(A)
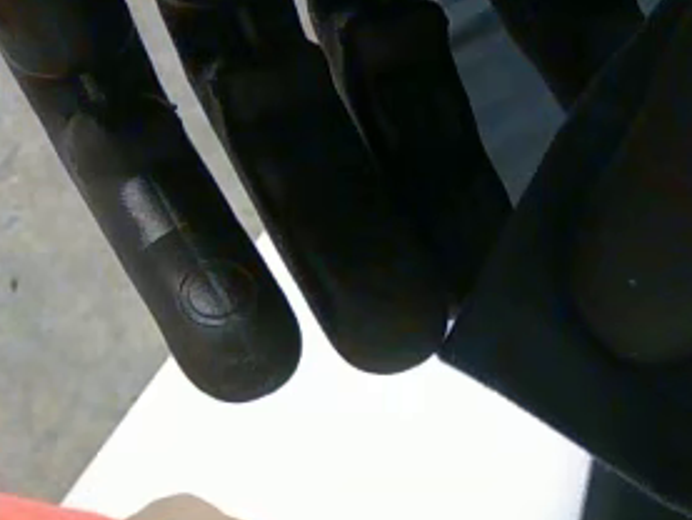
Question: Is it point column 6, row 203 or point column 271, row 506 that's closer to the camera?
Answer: point column 271, row 506

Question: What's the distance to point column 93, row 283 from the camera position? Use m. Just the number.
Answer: 0.642

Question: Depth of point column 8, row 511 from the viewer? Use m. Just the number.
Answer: 0.299

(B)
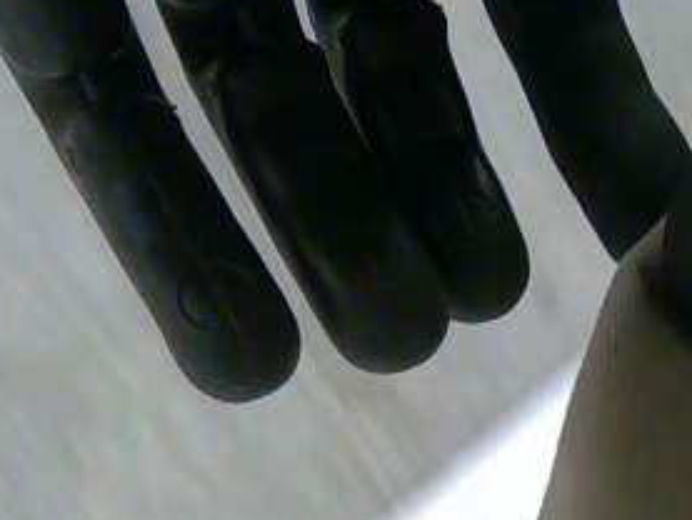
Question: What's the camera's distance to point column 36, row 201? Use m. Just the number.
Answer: 0.706

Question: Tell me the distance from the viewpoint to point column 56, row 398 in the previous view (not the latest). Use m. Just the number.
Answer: 0.642

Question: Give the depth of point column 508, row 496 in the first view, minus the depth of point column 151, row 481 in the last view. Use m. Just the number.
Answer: -0.470

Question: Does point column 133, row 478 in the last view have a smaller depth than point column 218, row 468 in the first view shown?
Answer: no

